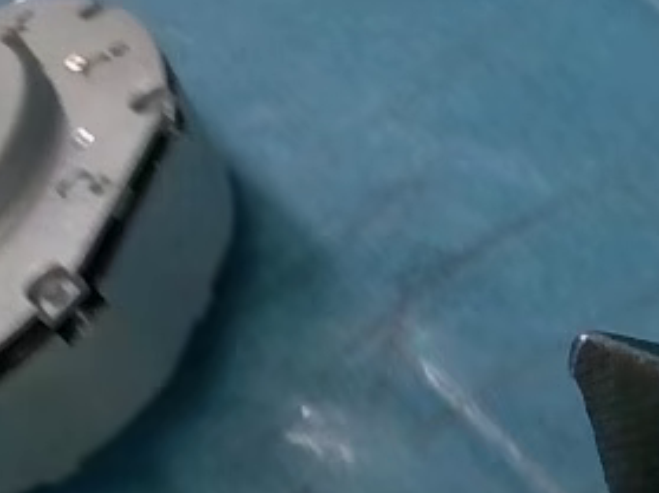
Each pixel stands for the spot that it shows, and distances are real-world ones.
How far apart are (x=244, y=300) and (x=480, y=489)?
0.054 metres

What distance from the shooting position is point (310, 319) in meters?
0.169

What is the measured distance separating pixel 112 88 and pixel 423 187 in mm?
64

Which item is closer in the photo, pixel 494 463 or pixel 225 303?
pixel 494 463

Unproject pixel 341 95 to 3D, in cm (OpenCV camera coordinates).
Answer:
(0.2, -3.1, 19.6)

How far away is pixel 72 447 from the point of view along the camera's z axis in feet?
0.451

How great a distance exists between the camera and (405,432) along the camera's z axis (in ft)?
0.509

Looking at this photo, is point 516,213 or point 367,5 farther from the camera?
point 367,5

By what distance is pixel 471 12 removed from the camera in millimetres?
203

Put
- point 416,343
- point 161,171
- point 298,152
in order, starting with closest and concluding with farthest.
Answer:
point 161,171
point 416,343
point 298,152

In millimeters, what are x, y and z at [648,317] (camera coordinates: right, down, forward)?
(50, 11, 160)

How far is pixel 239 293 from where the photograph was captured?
6.88 inches

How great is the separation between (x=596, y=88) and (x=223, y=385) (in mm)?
89

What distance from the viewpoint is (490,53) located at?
7.69 inches

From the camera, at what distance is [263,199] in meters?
0.185

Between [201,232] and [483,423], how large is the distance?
0.054 meters

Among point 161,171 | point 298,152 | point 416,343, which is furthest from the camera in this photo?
point 298,152

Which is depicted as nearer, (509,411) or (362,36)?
(509,411)

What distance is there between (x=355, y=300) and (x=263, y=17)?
7.9cm

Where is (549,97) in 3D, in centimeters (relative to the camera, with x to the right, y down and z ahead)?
(4.1, -2.8, 18.7)

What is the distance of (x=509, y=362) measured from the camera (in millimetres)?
159

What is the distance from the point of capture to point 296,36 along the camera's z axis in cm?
20.8
